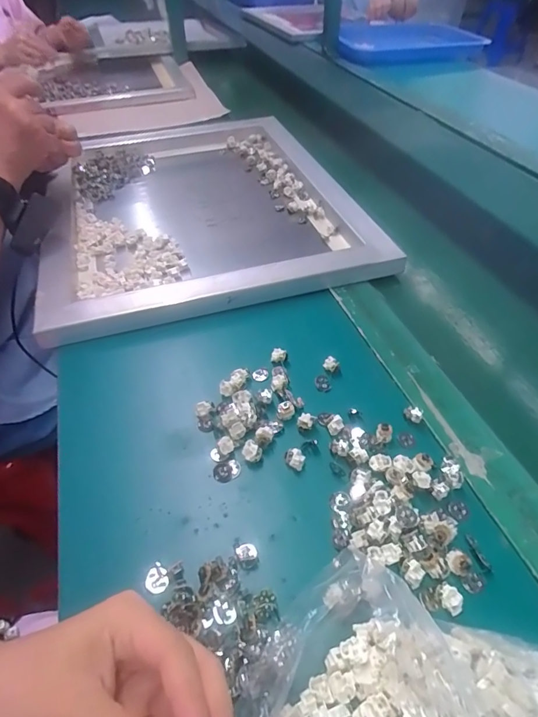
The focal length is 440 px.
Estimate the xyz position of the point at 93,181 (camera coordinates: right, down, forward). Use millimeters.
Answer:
(-281, -283, 706)

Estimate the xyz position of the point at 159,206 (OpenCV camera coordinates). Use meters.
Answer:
(-0.166, -0.231, 0.672)

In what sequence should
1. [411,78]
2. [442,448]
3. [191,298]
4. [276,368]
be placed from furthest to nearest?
1. [411,78]
2. [191,298]
3. [276,368]
4. [442,448]

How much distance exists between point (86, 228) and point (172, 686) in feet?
1.889

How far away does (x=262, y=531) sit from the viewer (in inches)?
12.75

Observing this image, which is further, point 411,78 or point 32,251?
point 411,78

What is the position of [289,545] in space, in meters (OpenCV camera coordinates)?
(0.014, 0.134, 0.317)

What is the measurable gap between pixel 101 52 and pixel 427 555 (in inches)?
60.70

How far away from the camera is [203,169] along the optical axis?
794 mm

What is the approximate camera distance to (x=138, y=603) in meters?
0.211

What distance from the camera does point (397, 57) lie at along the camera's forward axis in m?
1.322

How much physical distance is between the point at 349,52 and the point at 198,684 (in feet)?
5.017

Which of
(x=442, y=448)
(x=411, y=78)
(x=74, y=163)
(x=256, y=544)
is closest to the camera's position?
(x=256, y=544)

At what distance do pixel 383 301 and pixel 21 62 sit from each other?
1136mm

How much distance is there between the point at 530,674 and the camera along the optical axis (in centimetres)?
25.2

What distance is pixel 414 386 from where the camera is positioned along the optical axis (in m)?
0.416

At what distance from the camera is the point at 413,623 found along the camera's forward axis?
26.8cm

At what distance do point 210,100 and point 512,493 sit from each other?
1.041 metres

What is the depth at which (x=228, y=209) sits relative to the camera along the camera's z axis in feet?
2.153

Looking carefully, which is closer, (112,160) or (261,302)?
(261,302)

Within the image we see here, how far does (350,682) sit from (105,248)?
538 mm

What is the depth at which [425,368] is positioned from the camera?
42.7cm

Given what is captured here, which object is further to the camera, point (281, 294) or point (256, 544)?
point (281, 294)
